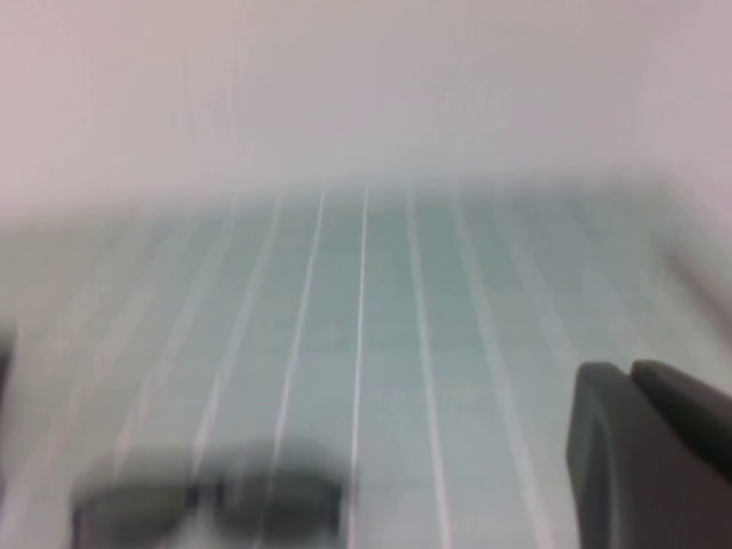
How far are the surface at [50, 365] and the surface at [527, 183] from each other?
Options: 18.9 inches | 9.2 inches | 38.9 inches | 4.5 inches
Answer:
18.9 inches
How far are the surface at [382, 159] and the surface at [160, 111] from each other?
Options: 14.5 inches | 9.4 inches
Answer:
9.4 inches
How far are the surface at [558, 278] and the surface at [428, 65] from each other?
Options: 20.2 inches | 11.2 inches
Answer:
11.2 inches
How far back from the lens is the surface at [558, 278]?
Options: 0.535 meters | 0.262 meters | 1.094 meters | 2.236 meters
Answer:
0.535 meters
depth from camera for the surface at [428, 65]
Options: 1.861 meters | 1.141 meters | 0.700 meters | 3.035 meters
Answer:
0.700 meters
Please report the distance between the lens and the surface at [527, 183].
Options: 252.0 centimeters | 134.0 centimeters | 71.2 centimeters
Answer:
71.2 centimeters
